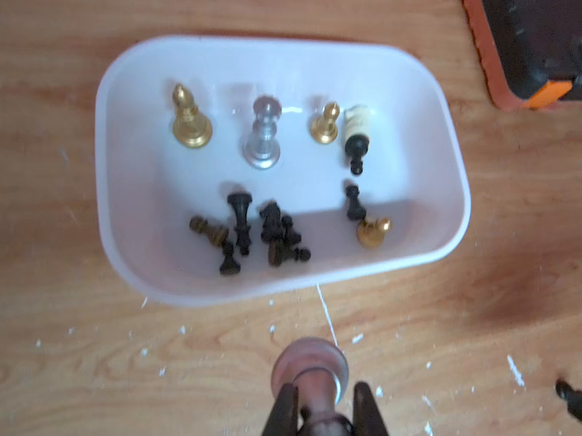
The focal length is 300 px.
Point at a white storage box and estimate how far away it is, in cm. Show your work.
Location: (132, 178)
Endpoints: (96, 187), (452, 123)
Size in pixels = √((452 − 96)² + (187 − 123)²) = 362 px
Real size ≈ 24.6 cm
Distance = focal length × real size / size in pixels = 300 × 24.6 / 362 = 20.4 cm
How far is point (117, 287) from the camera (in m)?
0.215
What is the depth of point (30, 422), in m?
0.187
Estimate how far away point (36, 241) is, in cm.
20.9
